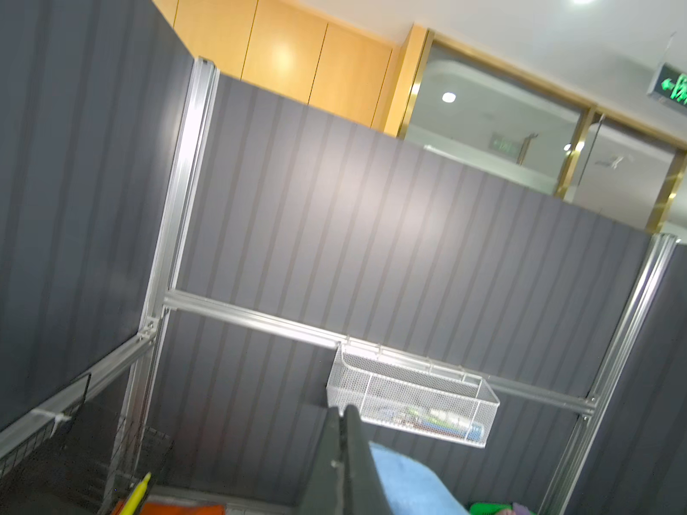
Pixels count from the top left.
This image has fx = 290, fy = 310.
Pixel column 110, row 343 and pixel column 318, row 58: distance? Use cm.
220.6 cm.
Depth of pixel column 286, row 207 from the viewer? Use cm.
67.1 cm.
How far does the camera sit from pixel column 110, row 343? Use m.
0.534 m.
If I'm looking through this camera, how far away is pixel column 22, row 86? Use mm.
269 mm.
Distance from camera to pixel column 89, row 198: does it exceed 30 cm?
Yes.
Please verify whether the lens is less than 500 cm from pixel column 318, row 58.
Yes.
